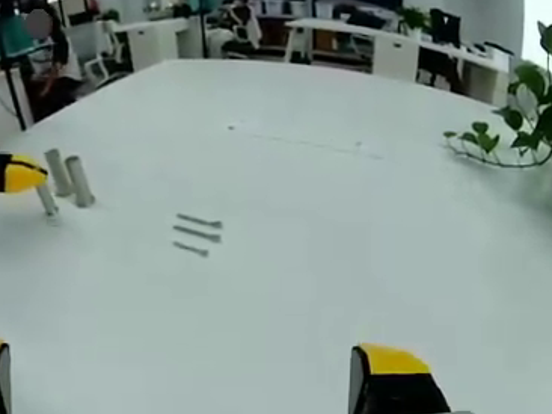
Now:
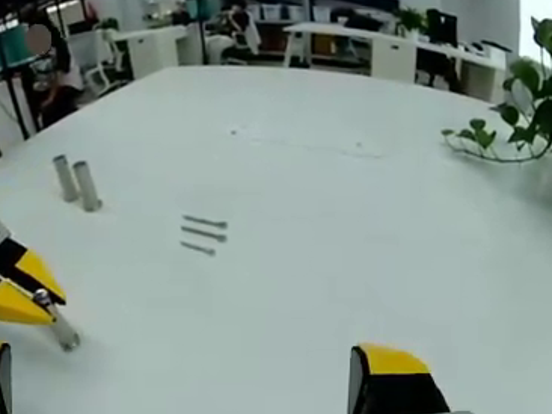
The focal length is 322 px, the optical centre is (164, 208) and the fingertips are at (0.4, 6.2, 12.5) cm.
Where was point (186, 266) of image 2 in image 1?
[180, 266]
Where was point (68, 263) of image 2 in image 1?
[61, 261]
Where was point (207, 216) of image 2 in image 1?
[201, 216]
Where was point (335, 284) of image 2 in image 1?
[332, 288]
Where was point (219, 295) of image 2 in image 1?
[212, 297]
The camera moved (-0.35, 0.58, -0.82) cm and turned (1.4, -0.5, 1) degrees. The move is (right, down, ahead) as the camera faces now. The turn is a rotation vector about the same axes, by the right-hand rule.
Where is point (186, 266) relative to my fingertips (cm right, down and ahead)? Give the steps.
Same point in image 1: (180, 266)
Lens distortion: small
Without the rotation = (180, 266) rotated by (-1.4, 0.5, -1) degrees = (184, 274)
Shift in y = 274 - 266 = 8 px, too small to triangulate
Depth by eye ≈ 30.4 cm
Right of the camera = (x - centre x) * depth / focal length = (186 - 164) * 30.4 / 322 = 2.1 cm
Down from the camera = (y - centre y) * depth / focal length = (266 - 208) * 30.4 / 322 = 5.5 cm
Offset = (right, down, depth) - fingertips = (2.1, 5.5, 30.4) - (0.4, 6.2, 12.5) = (1.7, -0.7, 17.9) cm
Would the fingertips close on that exact spot? no
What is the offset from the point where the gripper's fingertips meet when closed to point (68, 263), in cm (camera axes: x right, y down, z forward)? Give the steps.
Same point in image 1: (61, 261)
Lens distortion: small
Without the rotation = (61, 261) rotated by (-1.4, 0.5, -1) degrees = (65, 271)
Shift in y = 271 - 263 = 8 px, too small to triangulate
Depth by eye ≈ 33.5 cm
Right of the camera ≈ -10.4 cm
Down from the camera ≈ 6.0 cm
Offset = (right, down, depth) - fingertips = (-10.4, 6.0, 33.5) - (0.4, 6.2, 12.5) = (-10.8, -0.2, 21.0) cm
Would the fingertips close on that exact spot? no
